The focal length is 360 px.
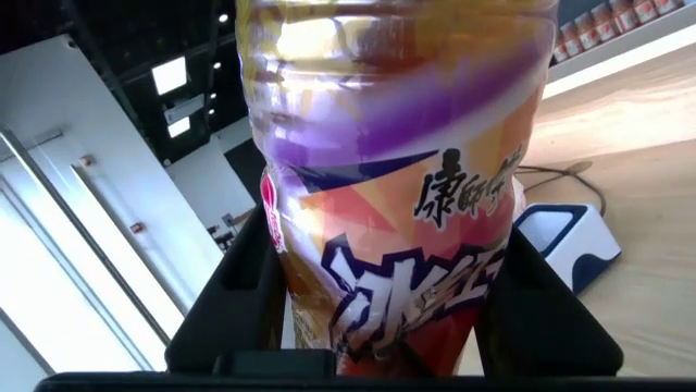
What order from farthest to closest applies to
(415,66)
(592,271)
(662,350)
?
(592,271) → (662,350) → (415,66)

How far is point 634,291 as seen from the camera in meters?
0.338

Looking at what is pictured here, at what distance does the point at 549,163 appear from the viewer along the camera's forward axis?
2.369ft

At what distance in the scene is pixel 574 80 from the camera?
1.570 feet

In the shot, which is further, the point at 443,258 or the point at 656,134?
the point at 656,134

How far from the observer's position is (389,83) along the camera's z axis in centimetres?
5.6

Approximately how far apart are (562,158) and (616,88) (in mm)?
174

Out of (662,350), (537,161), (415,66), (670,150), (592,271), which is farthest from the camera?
(537,161)

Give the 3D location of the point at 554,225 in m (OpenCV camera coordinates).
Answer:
(0.231, 0.034, 0.397)

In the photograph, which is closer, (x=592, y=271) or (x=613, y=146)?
(x=592, y=271)

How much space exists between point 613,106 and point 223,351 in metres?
0.688

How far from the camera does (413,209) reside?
66 millimetres

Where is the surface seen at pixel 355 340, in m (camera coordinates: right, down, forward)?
(0.002, 0.033, 0.082)

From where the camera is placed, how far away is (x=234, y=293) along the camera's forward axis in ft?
0.260

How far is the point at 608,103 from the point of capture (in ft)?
1.861

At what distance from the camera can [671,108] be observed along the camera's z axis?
0.503 m

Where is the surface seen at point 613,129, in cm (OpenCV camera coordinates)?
(43.8, -10.9, 58.2)

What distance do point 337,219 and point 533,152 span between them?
782 mm

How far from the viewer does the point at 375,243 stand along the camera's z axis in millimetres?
69

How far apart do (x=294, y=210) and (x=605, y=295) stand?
400 mm

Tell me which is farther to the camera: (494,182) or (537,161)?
(537,161)

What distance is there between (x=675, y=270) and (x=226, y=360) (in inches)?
16.80
